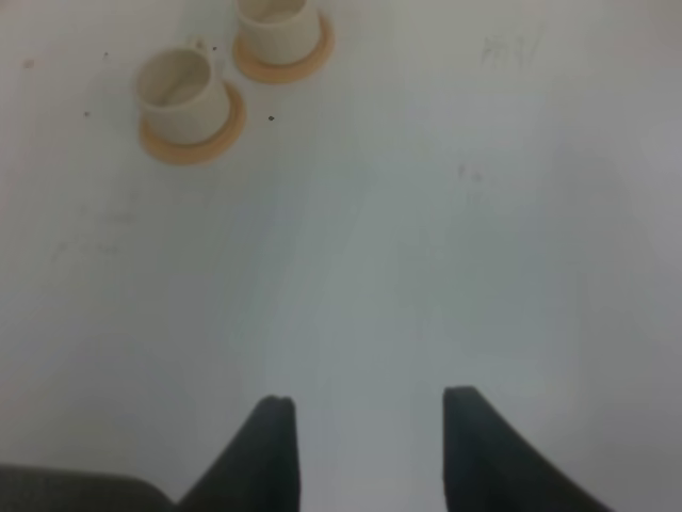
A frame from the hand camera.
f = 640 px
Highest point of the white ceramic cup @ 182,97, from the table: 5 centimeters
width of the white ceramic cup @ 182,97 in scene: 6 centimeters
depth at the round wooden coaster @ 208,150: 44 centimeters
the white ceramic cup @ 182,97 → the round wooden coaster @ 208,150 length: 4 centimeters
